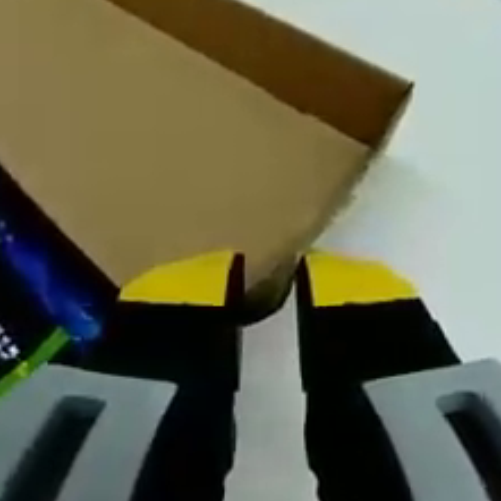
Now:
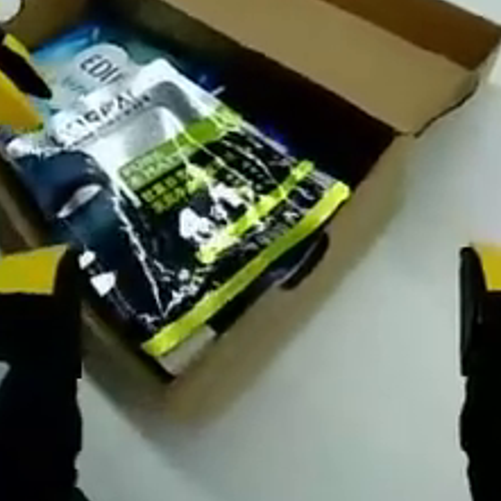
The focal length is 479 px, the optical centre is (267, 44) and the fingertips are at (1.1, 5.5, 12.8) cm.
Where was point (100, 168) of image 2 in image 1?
out of view
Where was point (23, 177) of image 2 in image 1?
out of view
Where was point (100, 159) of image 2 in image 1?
out of view
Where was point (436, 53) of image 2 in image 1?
[319, 119]
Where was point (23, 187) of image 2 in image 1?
out of view
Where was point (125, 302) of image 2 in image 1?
out of view
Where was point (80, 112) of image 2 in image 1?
out of view
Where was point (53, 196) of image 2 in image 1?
out of view
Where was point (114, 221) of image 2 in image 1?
out of view
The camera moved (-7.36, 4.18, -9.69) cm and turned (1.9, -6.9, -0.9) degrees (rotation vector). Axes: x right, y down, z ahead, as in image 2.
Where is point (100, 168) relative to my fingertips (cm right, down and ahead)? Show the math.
In image 1: out of view, so can't triangulate
Depth ≈ 23.5 cm
Right of the camera ≈ -8.8 cm
Down from the camera ≈ 6.6 cm
Offset = (right, down, depth) - fingertips = (-8.8, 6.6, 23.5) - (1.1, 5.5, 12.8) = (-9.9, 1.1, 10.7) cm
Between the fingers? no
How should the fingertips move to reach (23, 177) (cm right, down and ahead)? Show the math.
In image 1: out of view, so can't triangulate
Depth ≈ 23.1 cm
Right of the camera ≈ -13.4 cm
Down from the camera ≈ 7.3 cm
Offset = (right, down, depth) - fingertips = (-13.4, 7.3, 23.1) - (1.1, 5.5, 12.8) = (-14.5, 1.8, 10.3) cm
Between the fingers? no
